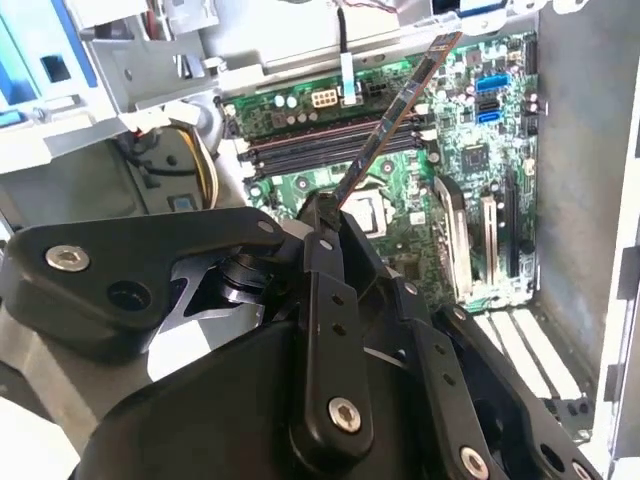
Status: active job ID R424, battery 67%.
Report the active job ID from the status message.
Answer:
R424
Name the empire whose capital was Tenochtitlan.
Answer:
Tenochtitlan was the capital of the Aztec Empire.
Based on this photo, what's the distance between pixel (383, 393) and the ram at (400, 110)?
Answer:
~0.119 meters.
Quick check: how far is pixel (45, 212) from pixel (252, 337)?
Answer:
~0.241 meters.
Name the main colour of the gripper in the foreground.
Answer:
The gripper is mainly black.
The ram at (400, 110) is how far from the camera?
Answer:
~0.162 meters.
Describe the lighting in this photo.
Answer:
Bright, with some overexposed areas.
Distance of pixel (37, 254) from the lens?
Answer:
~0.065 meters.
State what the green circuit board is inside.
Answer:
The green circuit board is inside a metal computer case.
